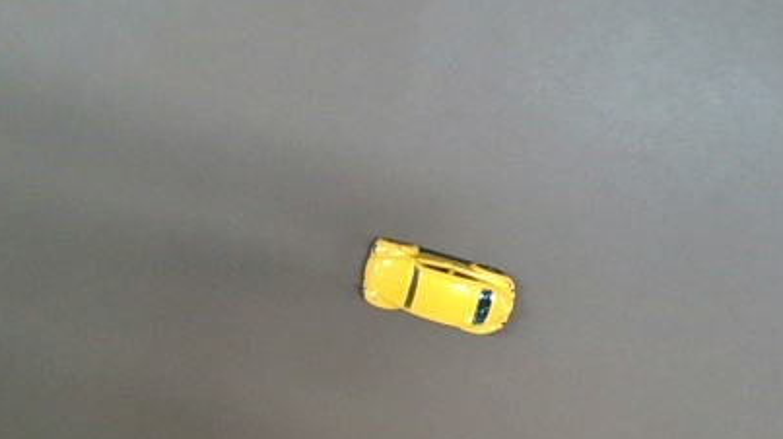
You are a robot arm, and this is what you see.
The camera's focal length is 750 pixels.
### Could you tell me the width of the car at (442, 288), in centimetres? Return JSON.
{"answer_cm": 4.4}

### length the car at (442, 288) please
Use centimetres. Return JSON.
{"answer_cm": 10.4}

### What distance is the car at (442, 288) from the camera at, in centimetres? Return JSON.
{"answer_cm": 49.3}

